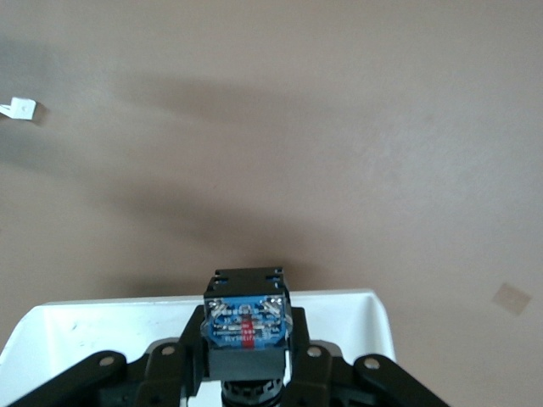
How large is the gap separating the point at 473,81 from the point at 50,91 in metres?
0.485

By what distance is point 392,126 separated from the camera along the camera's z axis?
339 millimetres

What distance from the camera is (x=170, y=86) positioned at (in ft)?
1.241

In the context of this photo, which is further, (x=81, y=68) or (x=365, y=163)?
(x=81, y=68)

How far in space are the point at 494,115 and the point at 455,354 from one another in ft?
0.809

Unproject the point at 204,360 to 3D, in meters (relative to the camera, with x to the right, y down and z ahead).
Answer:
(-0.028, 0.064, 0.135)

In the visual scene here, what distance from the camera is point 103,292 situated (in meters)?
0.408

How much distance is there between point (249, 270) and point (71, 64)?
0.395 m

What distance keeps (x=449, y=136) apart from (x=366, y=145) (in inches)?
3.20

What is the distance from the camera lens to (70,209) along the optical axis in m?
0.410

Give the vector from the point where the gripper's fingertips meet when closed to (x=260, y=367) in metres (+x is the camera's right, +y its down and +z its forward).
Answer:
(0.006, 0.005, -0.035)

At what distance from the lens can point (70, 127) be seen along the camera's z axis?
1.324 ft

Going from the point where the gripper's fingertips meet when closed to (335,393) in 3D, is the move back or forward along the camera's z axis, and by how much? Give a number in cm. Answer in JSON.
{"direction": "back", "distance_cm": 5.8}

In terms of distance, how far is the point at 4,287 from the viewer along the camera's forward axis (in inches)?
17.04

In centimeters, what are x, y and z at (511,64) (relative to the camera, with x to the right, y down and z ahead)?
(23.1, -13.6, 31.6)

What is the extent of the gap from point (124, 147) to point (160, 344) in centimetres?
32.7

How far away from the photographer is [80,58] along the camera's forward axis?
397 mm

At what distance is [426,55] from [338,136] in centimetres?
11.8

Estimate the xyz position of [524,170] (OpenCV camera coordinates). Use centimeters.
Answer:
(24.7, -3.4, 31.9)

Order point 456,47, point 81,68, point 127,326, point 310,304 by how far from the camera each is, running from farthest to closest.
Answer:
point 81,68
point 456,47
point 127,326
point 310,304

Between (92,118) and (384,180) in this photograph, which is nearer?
(384,180)

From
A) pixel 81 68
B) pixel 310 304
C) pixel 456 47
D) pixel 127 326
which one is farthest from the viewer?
pixel 81 68

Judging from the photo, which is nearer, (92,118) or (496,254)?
(496,254)

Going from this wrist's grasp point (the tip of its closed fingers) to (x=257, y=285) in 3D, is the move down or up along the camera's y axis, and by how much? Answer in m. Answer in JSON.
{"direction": "up", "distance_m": 0.025}

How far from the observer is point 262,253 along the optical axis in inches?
14.58

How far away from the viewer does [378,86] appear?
0.339m

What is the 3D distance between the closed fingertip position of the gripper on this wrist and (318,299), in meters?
0.060
